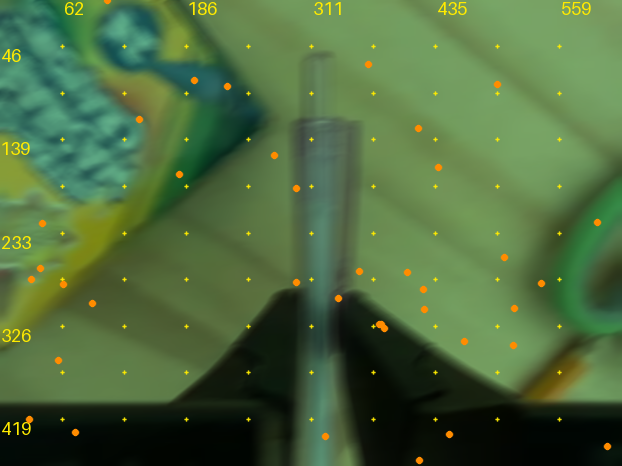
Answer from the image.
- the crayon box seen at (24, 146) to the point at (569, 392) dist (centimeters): 18.1
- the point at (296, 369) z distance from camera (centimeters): 7.0
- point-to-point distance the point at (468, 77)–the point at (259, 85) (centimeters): 6.2
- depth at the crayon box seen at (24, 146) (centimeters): 10.4
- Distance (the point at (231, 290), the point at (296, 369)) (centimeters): 7.2
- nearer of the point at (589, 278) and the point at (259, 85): point at (259, 85)
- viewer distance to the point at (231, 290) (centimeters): 13.9
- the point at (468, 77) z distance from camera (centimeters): 13.6
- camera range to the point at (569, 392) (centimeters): 15.6
